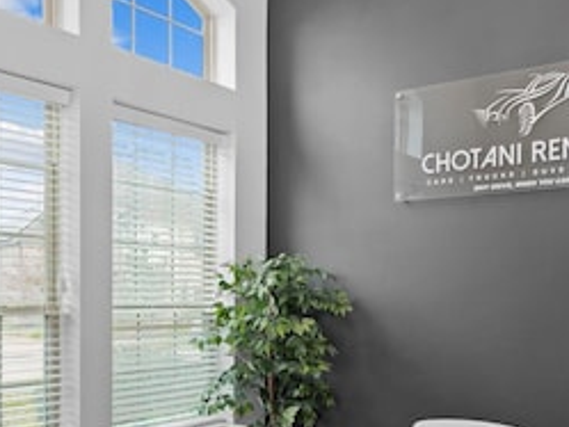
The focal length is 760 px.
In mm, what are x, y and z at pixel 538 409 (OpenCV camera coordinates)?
(1233, 952, 3535)

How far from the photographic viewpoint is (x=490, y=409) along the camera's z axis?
12.1ft

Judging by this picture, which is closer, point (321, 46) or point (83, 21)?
point (83, 21)

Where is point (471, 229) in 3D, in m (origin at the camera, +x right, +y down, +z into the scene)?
(0.97, 0.09, 3.86)

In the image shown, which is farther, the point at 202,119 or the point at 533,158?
the point at 202,119

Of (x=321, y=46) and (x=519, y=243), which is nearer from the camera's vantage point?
(x=519, y=243)

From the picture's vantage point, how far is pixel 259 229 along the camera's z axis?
467cm

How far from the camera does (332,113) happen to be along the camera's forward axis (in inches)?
177

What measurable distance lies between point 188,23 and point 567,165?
2.29 metres

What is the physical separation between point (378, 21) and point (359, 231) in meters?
1.16

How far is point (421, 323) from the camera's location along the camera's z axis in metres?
3.99

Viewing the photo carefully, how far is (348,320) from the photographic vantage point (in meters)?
4.30

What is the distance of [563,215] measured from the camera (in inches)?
140

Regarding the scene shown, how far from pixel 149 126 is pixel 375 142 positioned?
1214 mm

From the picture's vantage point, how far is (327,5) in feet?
15.0

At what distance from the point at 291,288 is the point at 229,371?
561 millimetres

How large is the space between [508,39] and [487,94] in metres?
0.28

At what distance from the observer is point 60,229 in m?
3.67

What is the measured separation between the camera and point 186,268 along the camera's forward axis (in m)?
4.28

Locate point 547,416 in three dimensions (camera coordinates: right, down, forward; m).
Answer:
(1.27, 0.98, 3.51)

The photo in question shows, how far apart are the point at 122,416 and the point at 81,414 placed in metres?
0.29
